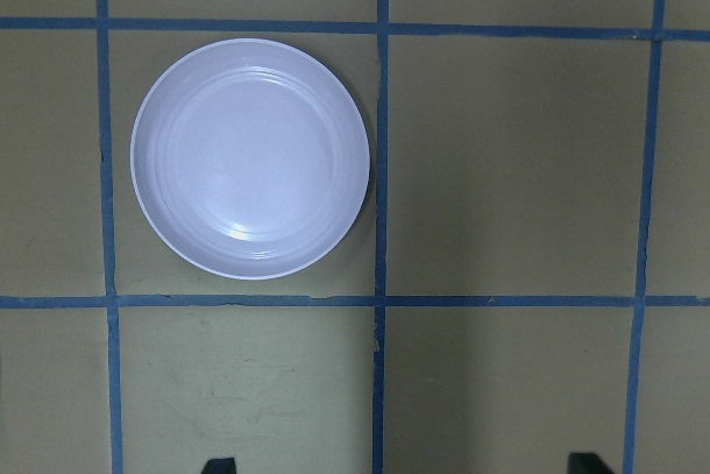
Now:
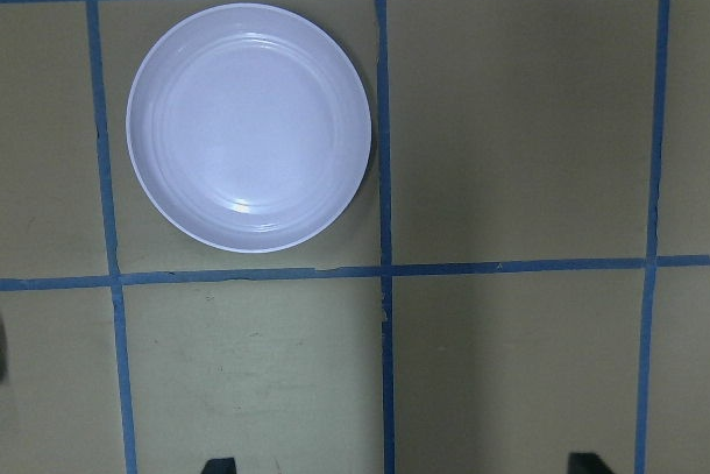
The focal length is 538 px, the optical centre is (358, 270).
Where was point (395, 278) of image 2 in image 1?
[388, 309]
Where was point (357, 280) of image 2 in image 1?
[351, 309]
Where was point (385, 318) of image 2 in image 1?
[378, 348]
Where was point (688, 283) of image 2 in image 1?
[676, 323]
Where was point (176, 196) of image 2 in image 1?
[176, 221]
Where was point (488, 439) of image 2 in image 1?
[476, 472]
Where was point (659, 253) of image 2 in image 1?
[647, 292]
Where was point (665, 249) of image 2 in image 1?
[653, 289]
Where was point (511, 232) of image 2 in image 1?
[503, 267]
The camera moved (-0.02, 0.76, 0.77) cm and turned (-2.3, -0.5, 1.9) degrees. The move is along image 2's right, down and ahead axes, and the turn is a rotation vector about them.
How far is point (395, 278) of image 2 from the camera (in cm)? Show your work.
In image 1: (388, 309)
Lens distortion: small
Without the rotation = (388, 309) rotated by (2.3, 0.5, -1.9) degrees = (394, 286)
Disparity in y = 286 - 278 = 8 px, too small to triangulate
Depth by eye ≈ 48.9 cm
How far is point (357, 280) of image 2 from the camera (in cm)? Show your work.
In image 1: (351, 309)
Lens distortion: small
Without the rotation = (351, 309) rotated by (2.3, 0.5, -1.9) degrees = (357, 287)
Disparity in y = 287 - 280 = 7 px, too small to triangulate
Depth by eye ≈ 48.9 cm
